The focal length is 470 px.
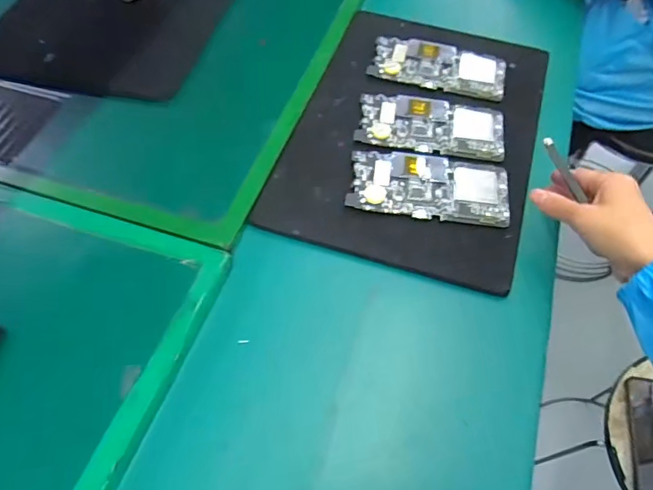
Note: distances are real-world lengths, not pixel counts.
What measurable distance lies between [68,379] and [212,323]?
0.355ft

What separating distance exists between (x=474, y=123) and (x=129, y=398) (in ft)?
1.358

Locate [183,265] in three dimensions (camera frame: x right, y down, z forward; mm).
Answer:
(-124, 18, 419)

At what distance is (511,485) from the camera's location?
337mm

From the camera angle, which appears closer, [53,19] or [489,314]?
[489,314]

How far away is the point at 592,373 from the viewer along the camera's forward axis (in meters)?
1.316

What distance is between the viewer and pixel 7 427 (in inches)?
13.55

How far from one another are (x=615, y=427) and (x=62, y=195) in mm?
728

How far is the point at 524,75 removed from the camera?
54.0 cm

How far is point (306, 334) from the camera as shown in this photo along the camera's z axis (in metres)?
0.406

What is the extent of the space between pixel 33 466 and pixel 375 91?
0.455 m

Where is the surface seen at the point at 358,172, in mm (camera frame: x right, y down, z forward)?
(33, -73, 466)

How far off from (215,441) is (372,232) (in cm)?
21.9

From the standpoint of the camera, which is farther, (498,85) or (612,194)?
(498,85)

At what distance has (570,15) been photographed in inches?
25.74

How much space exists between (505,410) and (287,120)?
1.159 ft

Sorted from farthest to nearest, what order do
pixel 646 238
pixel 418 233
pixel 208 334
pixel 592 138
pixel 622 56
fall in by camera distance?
pixel 592 138 → pixel 622 56 → pixel 418 233 → pixel 208 334 → pixel 646 238

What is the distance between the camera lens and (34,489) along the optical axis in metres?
0.328

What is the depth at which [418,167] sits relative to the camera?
0.466 meters

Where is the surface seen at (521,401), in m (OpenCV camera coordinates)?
(0.157, 0.125, 0.367)

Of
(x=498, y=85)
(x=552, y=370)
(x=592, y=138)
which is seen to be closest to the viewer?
(x=498, y=85)

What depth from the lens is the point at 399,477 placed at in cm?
34.7

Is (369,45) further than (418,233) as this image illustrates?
Yes
